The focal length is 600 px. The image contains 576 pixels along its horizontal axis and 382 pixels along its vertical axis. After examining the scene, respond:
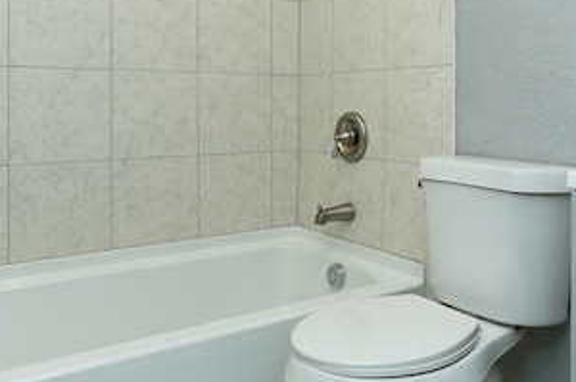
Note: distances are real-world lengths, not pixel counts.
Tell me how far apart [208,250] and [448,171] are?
3.52 feet

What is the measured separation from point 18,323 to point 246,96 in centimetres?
105

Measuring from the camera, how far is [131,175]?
2128 mm

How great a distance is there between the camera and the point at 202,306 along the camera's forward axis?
2228 mm

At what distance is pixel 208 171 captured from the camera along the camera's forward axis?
7.46ft

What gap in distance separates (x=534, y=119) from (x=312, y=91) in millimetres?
1004

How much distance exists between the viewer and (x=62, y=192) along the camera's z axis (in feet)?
6.64

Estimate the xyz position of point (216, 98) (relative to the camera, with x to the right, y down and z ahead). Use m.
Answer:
(-0.26, -0.35, 2.25)

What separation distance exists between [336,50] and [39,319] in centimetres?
131

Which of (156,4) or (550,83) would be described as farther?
(156,4)

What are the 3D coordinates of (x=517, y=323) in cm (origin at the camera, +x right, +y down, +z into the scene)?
(54, 31, 142)

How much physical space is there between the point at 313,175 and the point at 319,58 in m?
0.46

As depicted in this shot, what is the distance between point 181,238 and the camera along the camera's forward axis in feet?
7.40

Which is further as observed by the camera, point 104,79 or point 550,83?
point 104,79

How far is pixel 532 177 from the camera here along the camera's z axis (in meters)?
1.33

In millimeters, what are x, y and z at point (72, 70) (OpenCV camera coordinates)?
(-687, -397, 1984)

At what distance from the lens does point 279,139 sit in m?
2.41

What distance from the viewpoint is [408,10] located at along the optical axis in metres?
1.86

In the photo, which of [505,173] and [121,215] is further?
[121,215]

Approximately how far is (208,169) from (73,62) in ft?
1.95

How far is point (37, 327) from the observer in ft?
6.50
